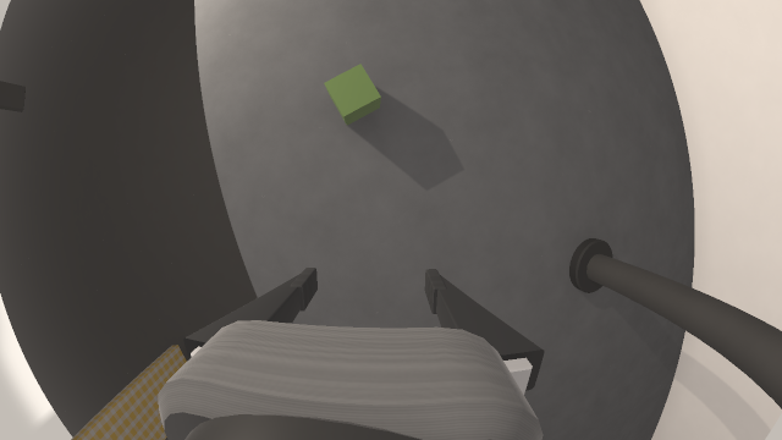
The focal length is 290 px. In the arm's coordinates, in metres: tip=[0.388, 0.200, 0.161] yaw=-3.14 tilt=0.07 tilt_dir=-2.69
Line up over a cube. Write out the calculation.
Cube: at (353, 94)
Where the gripper would land: (370, 229)
Offset right in the picture ≈ -0.021 m
Offset up in the picture ≈ 0.160 m
Picture right, in the arm's axes = (cos(yaw), sin(yaw)) = (cos(-3.14), sin(-3.14)) = (-1.000, -0.002)
Picture up, in the arm's axes = (-sin(yaw), cos(yaw)) = (0.002, -1.000)
Move = offset right · picture right + offset up · picture up = -0.021 · (-1.000, -0.002) + 0.160 · (0.002, -1.000) = (0.021, -0.160) m
Target = tip + move = (0.388, 0.200) + (0.021, -0.160) = (0.409, 0.040) m
Distance to move = √(0.021² + (-0.160)²) = 0.161 m
Lined up to begin with (within 0.02 m)? 0.161 ≥ 0.02, so no
